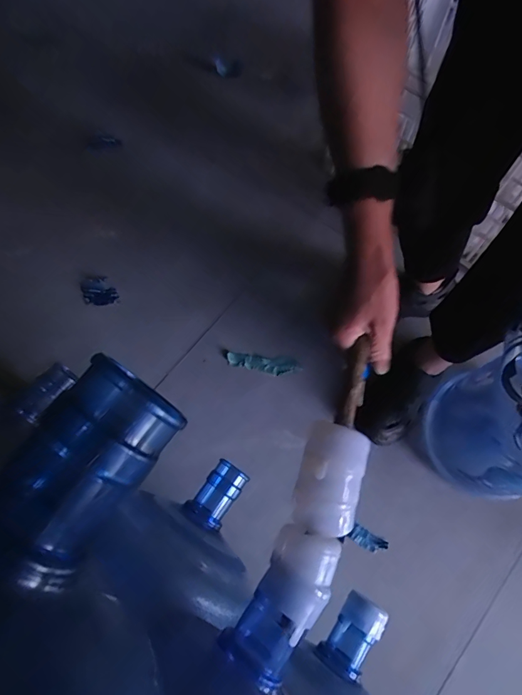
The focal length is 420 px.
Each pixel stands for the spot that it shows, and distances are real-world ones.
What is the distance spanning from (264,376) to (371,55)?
0.661m

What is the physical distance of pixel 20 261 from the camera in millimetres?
1019

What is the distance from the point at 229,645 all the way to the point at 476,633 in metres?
0.645

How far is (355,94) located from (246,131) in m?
1.202

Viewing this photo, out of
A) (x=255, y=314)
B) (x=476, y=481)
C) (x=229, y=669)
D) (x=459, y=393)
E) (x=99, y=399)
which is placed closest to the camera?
(x=99, y=399)

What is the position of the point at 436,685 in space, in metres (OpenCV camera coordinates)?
(0.314, 0.606, 0.728)

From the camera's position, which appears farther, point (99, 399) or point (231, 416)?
point (231, 416)

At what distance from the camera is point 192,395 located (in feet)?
2.965

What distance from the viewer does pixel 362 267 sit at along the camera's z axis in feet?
1.264

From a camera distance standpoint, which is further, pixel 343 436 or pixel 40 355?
pixel 40 355

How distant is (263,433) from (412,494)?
0.325m

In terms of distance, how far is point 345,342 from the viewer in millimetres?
413

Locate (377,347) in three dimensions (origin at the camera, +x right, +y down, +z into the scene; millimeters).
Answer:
(113, 1, 408)

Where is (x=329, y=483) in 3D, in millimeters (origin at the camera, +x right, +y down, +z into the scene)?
(60, 119, 361)

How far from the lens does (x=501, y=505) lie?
82.6 cm

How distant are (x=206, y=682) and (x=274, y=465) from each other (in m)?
0.519

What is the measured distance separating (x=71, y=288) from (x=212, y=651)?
0.973 m

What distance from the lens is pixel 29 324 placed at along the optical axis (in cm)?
103.0

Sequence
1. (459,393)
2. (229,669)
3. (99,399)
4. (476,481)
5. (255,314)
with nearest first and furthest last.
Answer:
(99,399) → (229,669) → (476,481) → (459,393) → (255,314)

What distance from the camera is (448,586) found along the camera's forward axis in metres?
0.785

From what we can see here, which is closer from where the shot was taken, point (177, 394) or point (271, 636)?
point (271, 636)

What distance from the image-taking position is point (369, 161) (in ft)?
1.206

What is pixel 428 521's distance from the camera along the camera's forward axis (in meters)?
0.826
